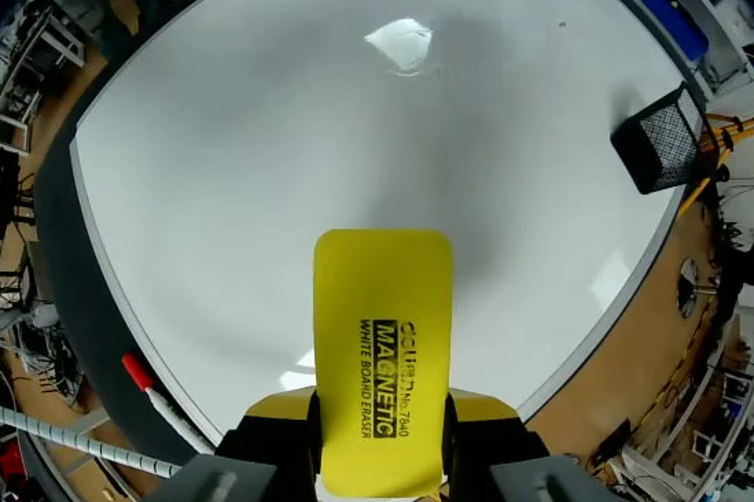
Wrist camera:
i wonder if the yellow eraser at pixel (x=382, y=281) is wider than 0.09m
True or false?
False.

distance from camera to the yellow eraser at pixel (x=382, y=281), in metres? No need to be exact.
Approx. 0.09m.

